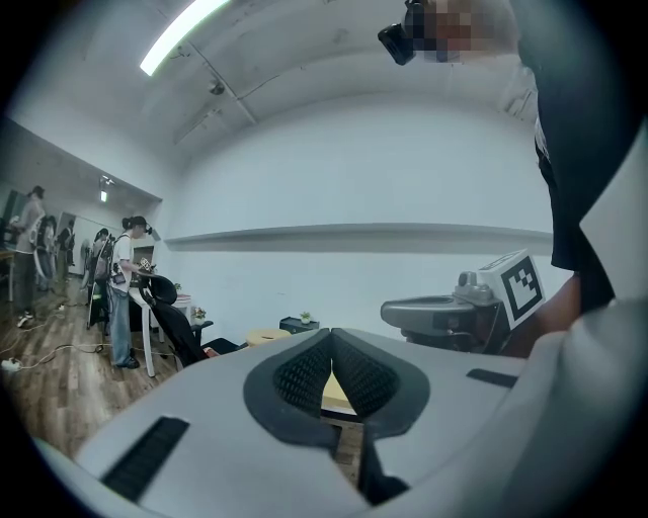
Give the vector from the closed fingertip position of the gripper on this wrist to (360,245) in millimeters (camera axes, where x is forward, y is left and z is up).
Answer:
(945, -236, 140)

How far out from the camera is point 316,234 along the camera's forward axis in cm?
115.9

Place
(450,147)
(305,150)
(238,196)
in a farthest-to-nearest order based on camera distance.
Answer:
(238,196) > (305,150) > (450,147)

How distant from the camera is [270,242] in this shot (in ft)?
4.13

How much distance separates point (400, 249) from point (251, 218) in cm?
117.3

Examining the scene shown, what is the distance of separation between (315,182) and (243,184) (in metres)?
0.78

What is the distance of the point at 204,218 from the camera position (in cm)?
140.3

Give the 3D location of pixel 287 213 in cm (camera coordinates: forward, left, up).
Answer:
(107.9, 28.7, 32.2)

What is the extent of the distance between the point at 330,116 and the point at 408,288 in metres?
1.65

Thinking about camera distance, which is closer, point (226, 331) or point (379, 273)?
point (379, 273)

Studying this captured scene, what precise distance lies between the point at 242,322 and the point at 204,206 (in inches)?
53.73

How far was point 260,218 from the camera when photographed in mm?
1148

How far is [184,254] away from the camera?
1.63 m

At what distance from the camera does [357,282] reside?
40.25 inches

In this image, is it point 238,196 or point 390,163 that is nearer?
point 390,163

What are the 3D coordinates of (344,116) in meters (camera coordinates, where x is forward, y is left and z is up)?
(1.102, -0.169, 1.293)

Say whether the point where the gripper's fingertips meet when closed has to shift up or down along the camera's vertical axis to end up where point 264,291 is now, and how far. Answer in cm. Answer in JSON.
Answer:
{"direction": "down", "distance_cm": 23.1}

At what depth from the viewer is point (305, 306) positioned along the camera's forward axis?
1.09m

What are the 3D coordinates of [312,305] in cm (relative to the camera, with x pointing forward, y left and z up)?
(107.9, 10.1, -34.5)

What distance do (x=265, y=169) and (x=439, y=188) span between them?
1.41m

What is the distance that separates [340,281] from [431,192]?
0.84 m

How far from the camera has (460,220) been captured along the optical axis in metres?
0.74

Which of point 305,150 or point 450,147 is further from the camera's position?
point 305,150

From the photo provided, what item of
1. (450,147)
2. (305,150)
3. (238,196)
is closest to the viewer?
(450,147)

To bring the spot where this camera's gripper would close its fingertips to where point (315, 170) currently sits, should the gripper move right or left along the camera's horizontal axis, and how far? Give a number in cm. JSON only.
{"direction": "left", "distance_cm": 9.1}

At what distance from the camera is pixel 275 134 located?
1.33 meters

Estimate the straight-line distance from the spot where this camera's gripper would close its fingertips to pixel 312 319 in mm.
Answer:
1037
